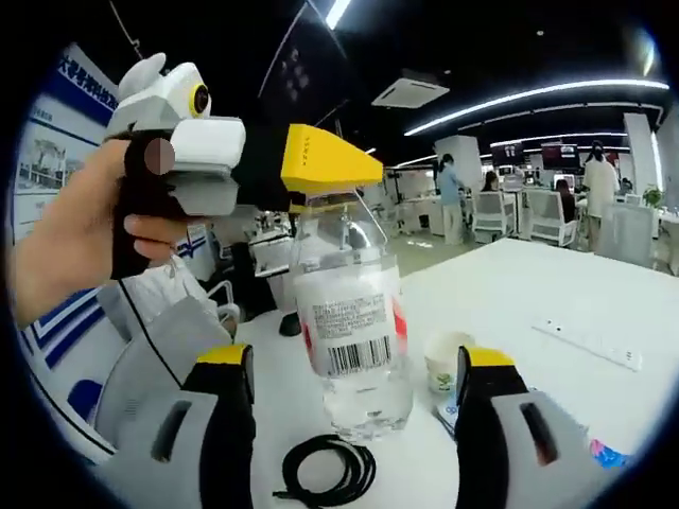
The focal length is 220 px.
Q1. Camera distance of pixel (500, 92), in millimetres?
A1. The depth is 2547 millimetres.

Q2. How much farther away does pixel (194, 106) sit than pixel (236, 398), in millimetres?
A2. Close to 38 millimetres.

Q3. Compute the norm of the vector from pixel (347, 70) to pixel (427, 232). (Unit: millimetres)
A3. They're about 4572 millimetres apart.

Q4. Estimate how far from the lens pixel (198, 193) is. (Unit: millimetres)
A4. The camera is 77 millimetres from pixel (198, 193).

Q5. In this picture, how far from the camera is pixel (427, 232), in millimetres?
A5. Approximately 4646 millimetres.

